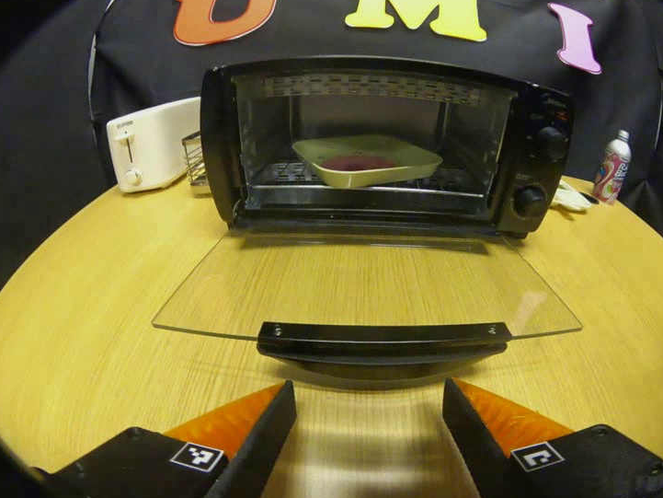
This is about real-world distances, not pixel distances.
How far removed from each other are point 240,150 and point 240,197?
1.99 inches

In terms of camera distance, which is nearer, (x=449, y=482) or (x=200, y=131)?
(x=449, y=482)

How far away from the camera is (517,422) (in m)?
0.08

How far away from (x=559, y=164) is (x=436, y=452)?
0.886 ft

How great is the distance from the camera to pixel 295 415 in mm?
132

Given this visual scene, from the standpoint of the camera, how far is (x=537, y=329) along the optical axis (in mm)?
169

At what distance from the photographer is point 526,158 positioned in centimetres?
19.8

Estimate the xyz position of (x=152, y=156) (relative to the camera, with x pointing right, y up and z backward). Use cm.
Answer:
(-27.6, 16.0, -36.4)

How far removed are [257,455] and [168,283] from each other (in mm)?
199

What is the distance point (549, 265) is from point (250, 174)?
0.31 m

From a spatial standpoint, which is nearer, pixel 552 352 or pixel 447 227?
pixel 552 352

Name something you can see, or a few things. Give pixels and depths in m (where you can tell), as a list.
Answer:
- white toaster (150, 145): 0.353 m
- black electric oven (539, 158): 0.194 m
- spray can (613, 167): 0.324 m
- table (66, 333)
- pale square plate (366, 161): 0.292 m

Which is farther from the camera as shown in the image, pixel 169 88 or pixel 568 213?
pixel 169 88

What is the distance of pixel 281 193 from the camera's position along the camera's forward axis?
0.27 meters

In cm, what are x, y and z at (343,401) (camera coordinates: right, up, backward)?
(0.4, -9.6, -14.3)

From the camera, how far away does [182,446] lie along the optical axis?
66mm

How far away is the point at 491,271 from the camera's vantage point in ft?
0.75

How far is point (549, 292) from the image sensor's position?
198 mm
